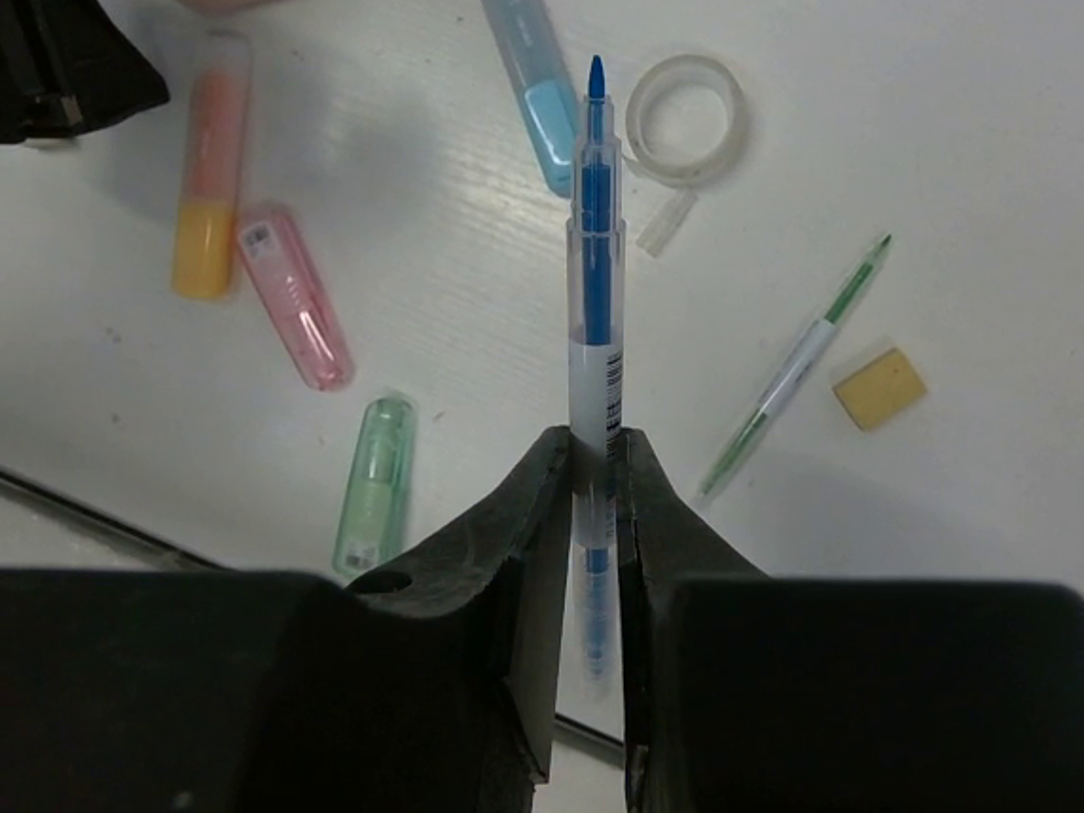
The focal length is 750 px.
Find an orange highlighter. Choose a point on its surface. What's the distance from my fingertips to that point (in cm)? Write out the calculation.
Where the fingertips would meet: pixel (593, 448), depth ≈ 14.9 cm
Orange highlighter: pixel (220, 84), depth ≈ 32.9 cm
Forward = object depth - fingertip depth = 32.9 - 14.9 = 18.0 cm
Right of the fingertips ≈ -17.4 cm
Down from the fingertips ≈ -13.9 cm
Total distance = √(forward² + right² + down²) = √(18.0² + (-17.4)² + (-13.9)²) = 28.6 cm
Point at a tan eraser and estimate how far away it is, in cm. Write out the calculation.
Pixel: (885, 385)
Opposite edges: (847, 412), (912, 369)
Size in pixels = √((912 - 847)² + (412 - 369)²) = 78 px
True size ≈ 3.2 cm
Distance = focal length × true size / size in pixels = 750 × 3.2 / 78 = 30.8 cm
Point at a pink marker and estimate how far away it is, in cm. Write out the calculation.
Pixel: (275, 258)
Opposite edges: (254, 209), (333, 390)
Size in pixels = √((333 - 254)² + (390 - 209)²) = 197 px
True size ≈ 8.9 cm
Distance = focal length × true size / size in pixels = 750 × 8.9 / 197 = 33.9 cm
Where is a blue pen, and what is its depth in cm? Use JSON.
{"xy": [596, 226], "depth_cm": 12.0}
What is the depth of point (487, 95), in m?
0.332
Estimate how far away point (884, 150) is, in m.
0.319
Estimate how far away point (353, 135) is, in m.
0.338
